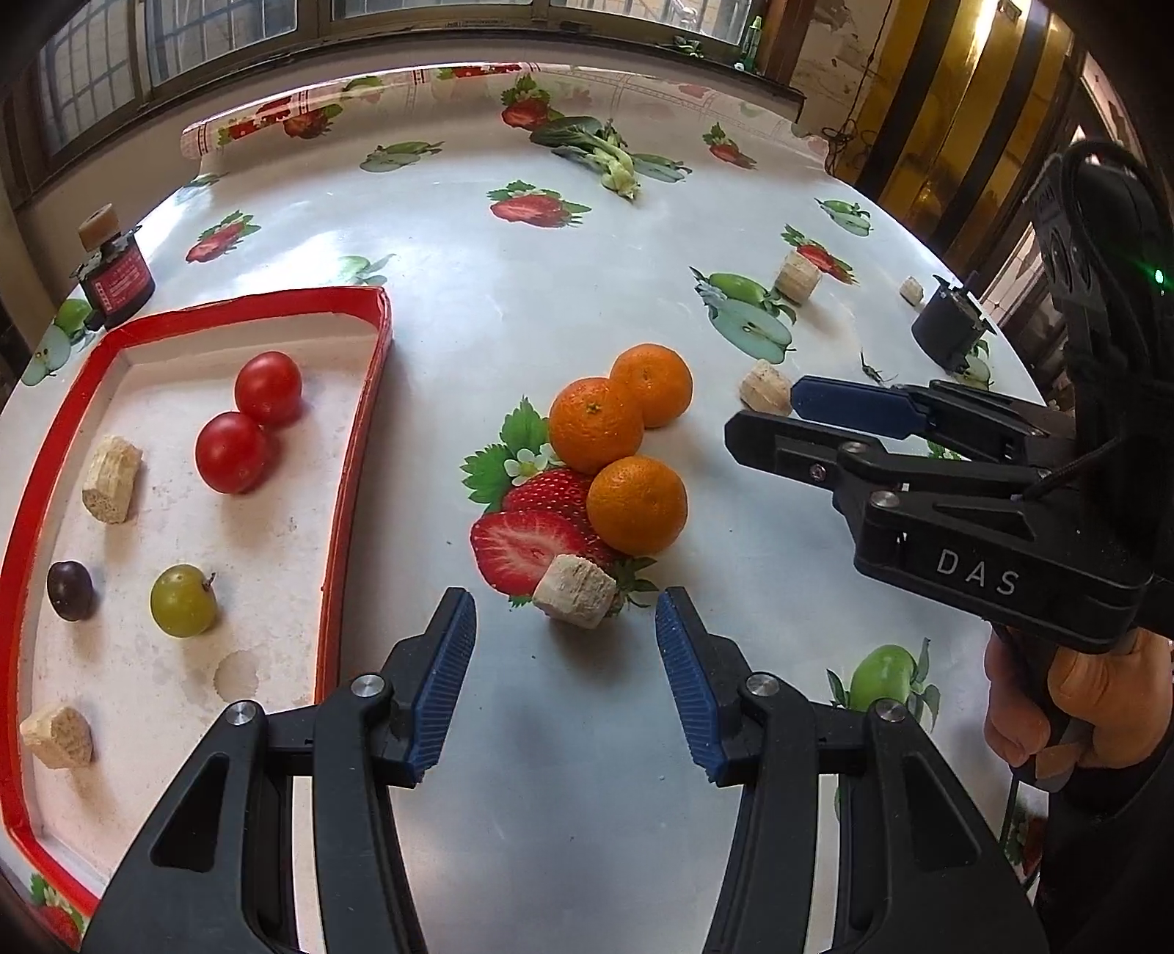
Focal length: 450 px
The red tomato at (266, 392) should sit in the middle of the final image. Trimming is not allowed, only adding canvas: which side, right or left? Left.
For a narrow frame that holds only half the photo, left or right, which half should go in so the green grape at (181, 594) is included? Left.
Suppose the red tomato at (266, 392) got nudged directly toward the orange fruit at (637, 505). Would it move to the right or left in the image? Right.
Which way should the green grape at (181, 594) slide to get closer to the centre of the photo, left or right? Right.
Cropping in from just one edge, from which edge, top or bottom, would the green grape at (181, 594) survive longer than the red tomato at (266, 392)? Top.
